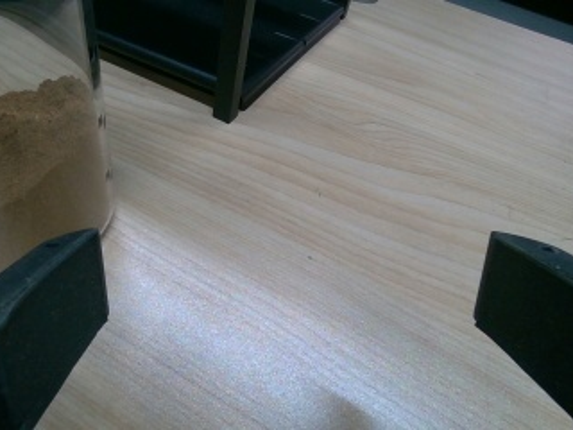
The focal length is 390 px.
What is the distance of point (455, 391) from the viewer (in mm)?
77

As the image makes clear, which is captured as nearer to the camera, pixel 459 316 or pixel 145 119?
pixel 459 316

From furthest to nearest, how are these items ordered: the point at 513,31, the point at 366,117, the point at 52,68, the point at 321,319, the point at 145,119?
the point at 513,31 > the point at 366,117 > the point at 145,119 > the point at 321,319 > the point at 52,68

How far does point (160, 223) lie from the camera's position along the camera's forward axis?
8.6 cm

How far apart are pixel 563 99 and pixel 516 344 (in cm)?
20.6

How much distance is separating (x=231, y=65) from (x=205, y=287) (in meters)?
0.06

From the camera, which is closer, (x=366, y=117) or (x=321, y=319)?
(x=321, y=319)

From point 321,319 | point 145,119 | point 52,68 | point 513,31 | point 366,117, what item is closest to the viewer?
point 52,68

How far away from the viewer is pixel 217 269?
82 mm

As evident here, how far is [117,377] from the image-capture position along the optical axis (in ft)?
0.20

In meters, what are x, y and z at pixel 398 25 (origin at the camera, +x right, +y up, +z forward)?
(0.062, 0.106, 0.223)

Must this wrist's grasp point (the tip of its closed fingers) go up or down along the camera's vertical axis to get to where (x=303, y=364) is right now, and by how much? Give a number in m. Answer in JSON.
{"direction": "down", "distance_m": 0.021}

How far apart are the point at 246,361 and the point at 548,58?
0.27 m

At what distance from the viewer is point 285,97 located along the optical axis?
0.14m

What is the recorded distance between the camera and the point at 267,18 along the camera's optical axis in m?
0.17

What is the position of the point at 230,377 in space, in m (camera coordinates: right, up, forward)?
(-0.010, -0.028, 0.067)

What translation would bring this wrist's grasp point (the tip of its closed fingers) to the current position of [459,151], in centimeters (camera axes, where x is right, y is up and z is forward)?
(6.0, 2.9, 2.8)

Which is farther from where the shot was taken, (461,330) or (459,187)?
(459,187)

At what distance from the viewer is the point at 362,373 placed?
0.07 m

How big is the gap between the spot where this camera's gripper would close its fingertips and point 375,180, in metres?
0.03

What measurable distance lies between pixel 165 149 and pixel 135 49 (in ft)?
0.14

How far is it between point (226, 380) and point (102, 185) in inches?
1.70

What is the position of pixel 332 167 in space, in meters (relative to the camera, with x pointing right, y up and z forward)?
(0.013, 0.014, 0.117)

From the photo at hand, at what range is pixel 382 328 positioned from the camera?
8.2 centimetres

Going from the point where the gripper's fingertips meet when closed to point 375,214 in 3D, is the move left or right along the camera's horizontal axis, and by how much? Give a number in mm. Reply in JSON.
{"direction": "right", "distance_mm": 24}

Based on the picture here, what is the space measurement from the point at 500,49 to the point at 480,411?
227 millimetres

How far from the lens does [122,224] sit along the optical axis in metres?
0.08
